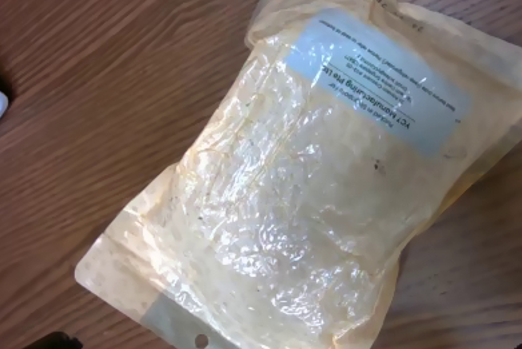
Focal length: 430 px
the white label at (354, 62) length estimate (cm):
7.6
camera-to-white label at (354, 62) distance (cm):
18.3
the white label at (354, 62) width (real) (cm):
3.2
